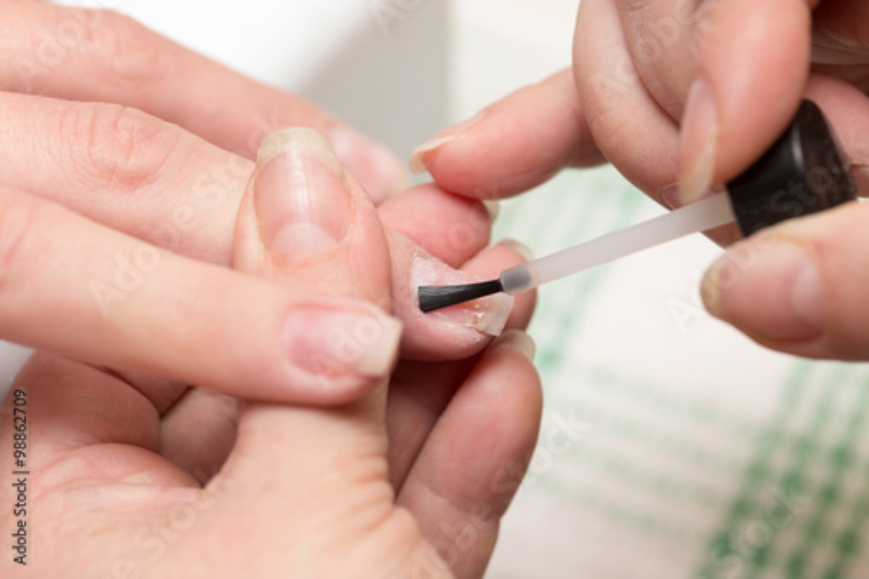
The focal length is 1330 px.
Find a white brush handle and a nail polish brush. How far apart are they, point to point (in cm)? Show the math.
White brush handle: pixel (619, 244), depth ≈ 19.0 cm
Nail polish brush: pixel (742, 202), depth ≈ 17.4 cm
Offset across the image ≈ 1.5 cm
Depth offset = 19.0 - 17.4 = 1.6 cm
Straight-line distance = √(offset across the image² + depth offset²) = √(1.5² + 1.6²) = 2.2 cm
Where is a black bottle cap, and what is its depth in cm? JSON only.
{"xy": [793, 176], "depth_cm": 17.1}
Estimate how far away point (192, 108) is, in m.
0.256
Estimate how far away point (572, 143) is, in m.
0.244
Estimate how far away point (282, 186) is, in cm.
18.8
